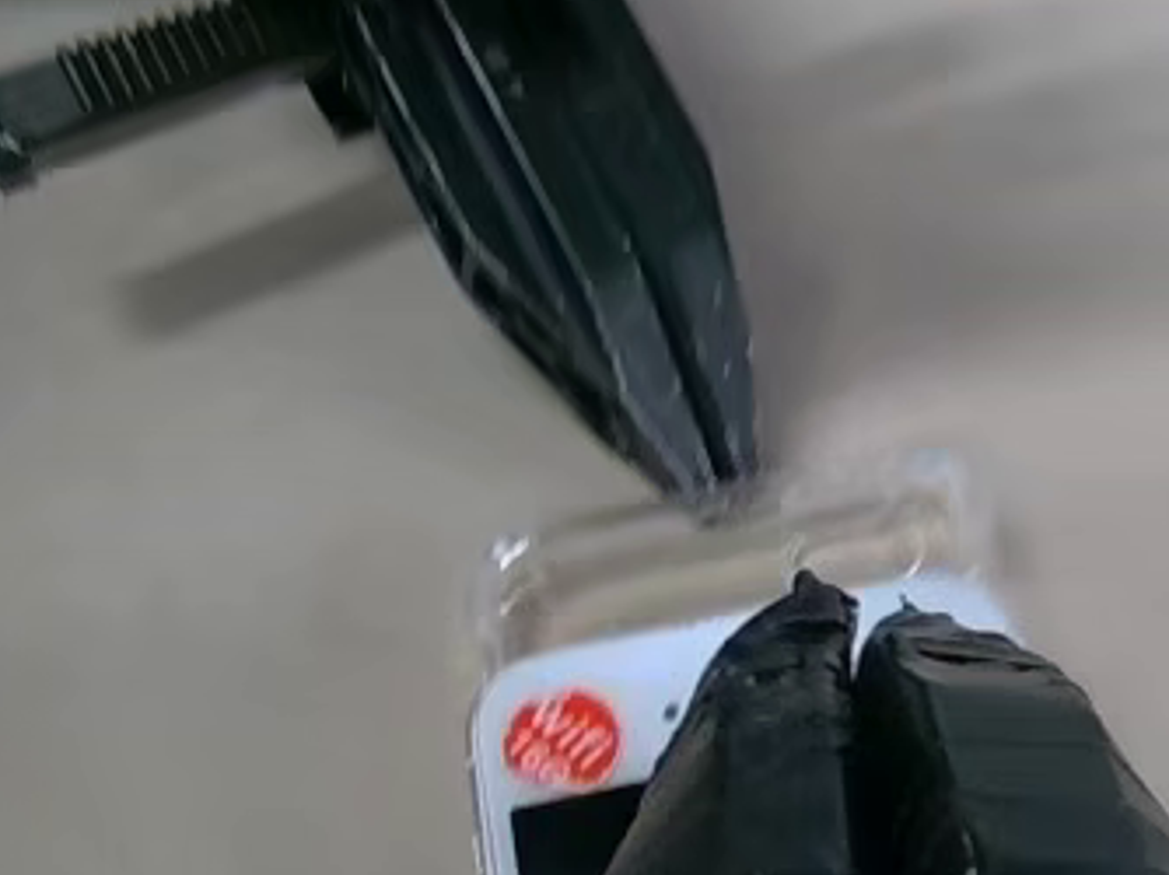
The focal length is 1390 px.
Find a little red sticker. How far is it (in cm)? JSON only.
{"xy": [565, 736], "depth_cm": 14.1}
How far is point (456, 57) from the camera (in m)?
0.160
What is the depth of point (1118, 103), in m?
0.188
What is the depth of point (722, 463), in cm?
15.8
